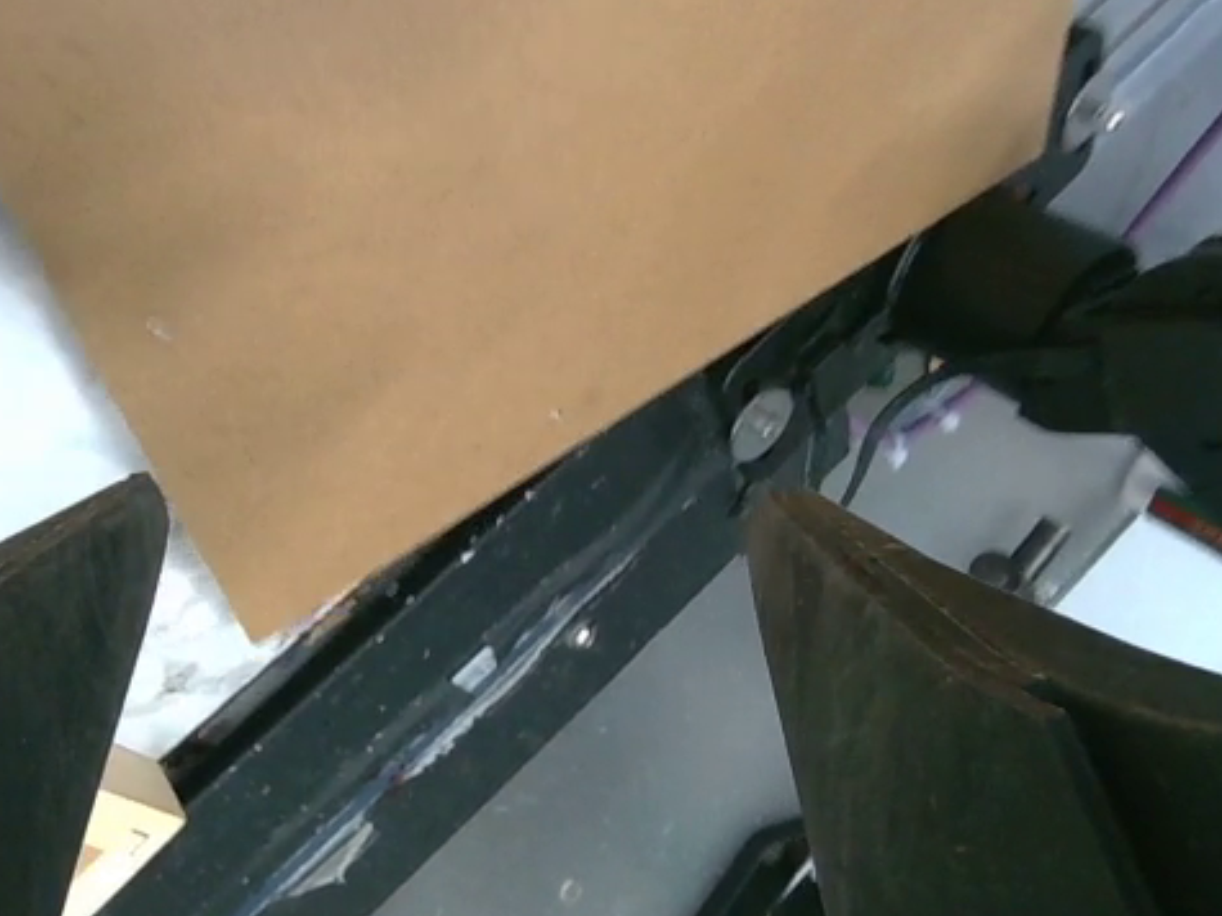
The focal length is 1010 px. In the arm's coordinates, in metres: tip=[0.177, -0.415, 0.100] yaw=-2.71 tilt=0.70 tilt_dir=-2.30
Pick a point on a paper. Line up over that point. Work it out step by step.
Paper: pixel (412, 96)
Spot straight below the gripper: (229, 292)
Gap right in the picture ~ 0.044 m
Gap up in the picture ~ 0.030 m
Picture right, in the arm's axes = (cos(yaw), sin(yaw)) = (cos(-2.71), sin(-2.71)) = (-0.908, -0.418)
Picture up, in the arm's axes = (-sin(yaw), cos(yaw)) = (0.418, -0.908)
Move = gap right * picture right + gap up * picture up = 0.044 * (-0.908, -0.418) + 0.030 * (0.418, -0.908) = (-0.027, -0.046) m
Target = tip + move = (0.177, -0.415) + (-0.027, -0.046) = (0.150, -0.461) m
Length of the move = sqrt((-0.027)**2 + (-0.046)**2) = 0.053 m
Lined up to begin with (within 0.02 m)? 0.053 >= 0.02, so no
